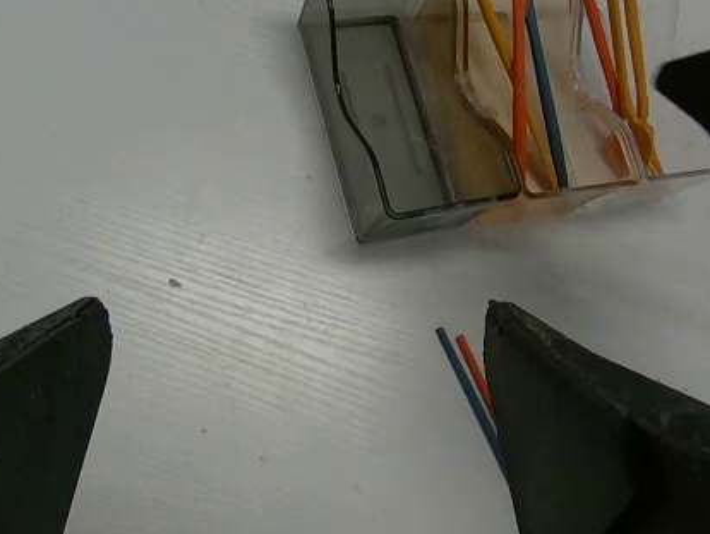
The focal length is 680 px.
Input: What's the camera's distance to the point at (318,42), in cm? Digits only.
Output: 41.5
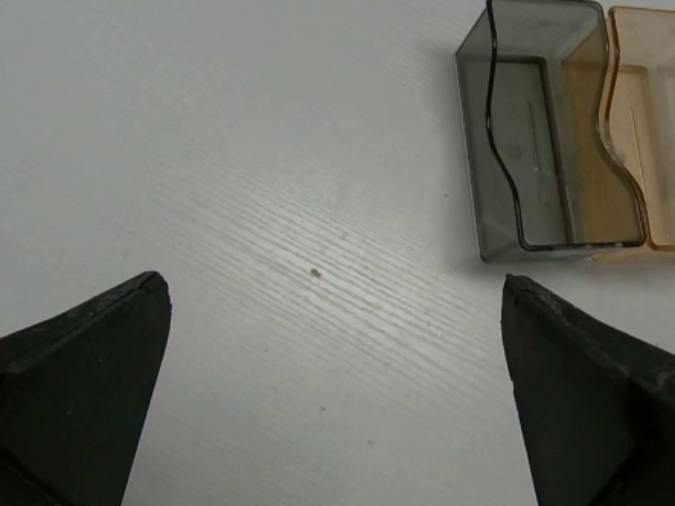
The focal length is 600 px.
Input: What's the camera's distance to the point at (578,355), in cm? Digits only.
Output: 9.6
